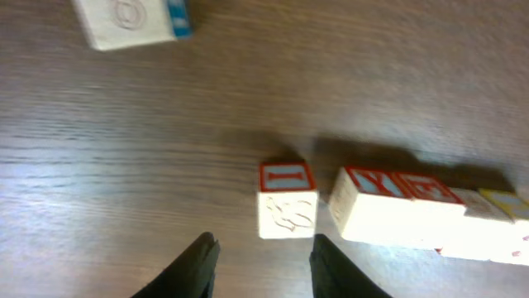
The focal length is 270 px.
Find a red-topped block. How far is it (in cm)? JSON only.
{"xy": [288, 199], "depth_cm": 13.3}
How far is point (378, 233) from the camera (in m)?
0.144
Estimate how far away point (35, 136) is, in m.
0.148
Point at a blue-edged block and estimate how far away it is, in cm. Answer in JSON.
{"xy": [132, 20], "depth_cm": 9.7}
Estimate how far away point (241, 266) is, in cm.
19.5
